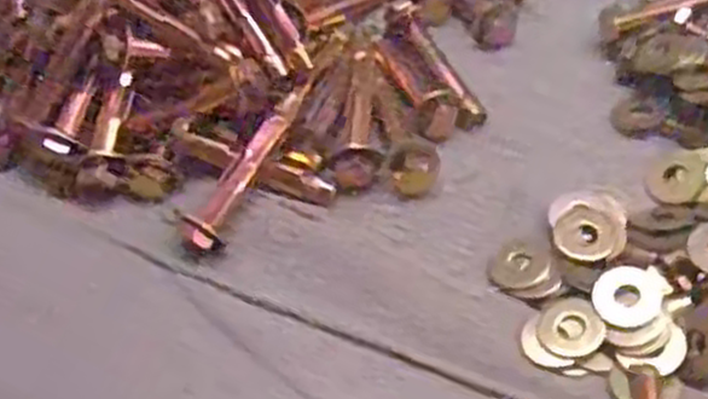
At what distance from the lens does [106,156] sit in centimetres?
33.8

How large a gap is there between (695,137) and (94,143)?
21.6 cm

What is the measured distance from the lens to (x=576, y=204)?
31.0cm

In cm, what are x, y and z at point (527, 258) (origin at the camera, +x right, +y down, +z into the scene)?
(5.8, 2.0, 30.6)

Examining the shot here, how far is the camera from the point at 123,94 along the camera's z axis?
342 mm

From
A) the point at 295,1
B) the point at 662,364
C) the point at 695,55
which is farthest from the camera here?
the point at 295,1

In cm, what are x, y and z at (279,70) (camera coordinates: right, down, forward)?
(-2.7, -4.8, 35.0)

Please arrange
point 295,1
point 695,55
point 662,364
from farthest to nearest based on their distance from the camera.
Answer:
point 295,1 > point 695,55 > point 662,364

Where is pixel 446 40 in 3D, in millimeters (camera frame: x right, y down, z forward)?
(38, -65, 378)

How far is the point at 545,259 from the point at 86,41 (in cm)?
18.1

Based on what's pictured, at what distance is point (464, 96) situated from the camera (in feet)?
1.14

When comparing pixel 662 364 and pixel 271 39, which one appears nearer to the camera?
pixel 662 364

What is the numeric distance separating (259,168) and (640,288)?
0.453 ft

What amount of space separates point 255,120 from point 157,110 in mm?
36

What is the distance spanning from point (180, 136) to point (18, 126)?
0.215 feet

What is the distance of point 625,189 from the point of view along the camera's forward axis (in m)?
0.32

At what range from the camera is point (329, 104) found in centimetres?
34.8

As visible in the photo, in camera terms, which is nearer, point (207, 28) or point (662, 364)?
point (662, 364)

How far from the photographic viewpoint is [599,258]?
29.4cm

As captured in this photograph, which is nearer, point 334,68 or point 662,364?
point 662,364

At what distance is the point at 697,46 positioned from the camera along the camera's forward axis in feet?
1.09

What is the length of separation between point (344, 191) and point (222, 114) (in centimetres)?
5.2

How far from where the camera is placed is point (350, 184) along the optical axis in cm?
33.1
